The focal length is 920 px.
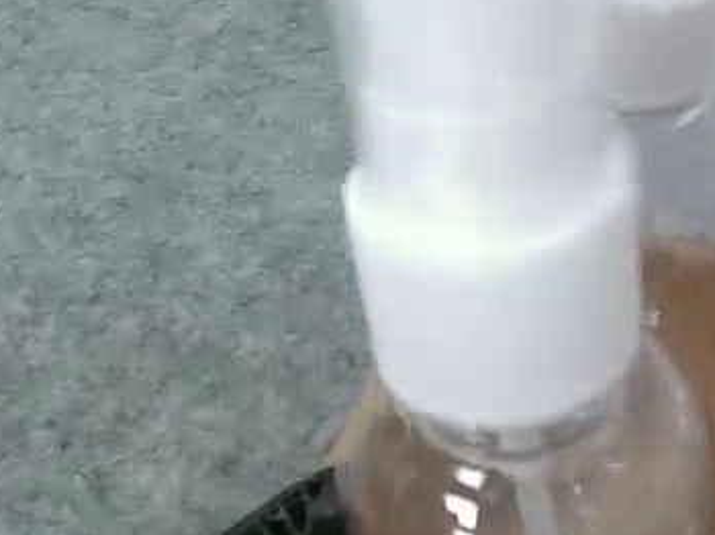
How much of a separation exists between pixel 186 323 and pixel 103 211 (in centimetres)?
5.5

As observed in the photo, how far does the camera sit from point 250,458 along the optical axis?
21.0cm

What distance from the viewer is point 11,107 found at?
32.1cm

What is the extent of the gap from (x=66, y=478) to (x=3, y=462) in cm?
1.7

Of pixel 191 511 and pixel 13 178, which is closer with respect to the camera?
pixel 191 511

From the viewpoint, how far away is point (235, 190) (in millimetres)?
275

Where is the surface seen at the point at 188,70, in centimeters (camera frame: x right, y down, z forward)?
(-5.5, -6.5, 32.0)

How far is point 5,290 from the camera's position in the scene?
0.26 m

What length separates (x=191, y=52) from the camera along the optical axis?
1.074ft

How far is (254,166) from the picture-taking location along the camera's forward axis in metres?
0.28

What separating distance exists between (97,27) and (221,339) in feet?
0.54

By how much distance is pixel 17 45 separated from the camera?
13.65 inches

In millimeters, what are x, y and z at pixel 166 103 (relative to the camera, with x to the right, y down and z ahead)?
(-61, -53, 310)

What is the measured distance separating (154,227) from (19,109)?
8.4cm

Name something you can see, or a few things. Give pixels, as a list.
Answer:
- clear bottle (515, 499)

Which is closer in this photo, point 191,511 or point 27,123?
point 191,511

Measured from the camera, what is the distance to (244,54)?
32.1 cm
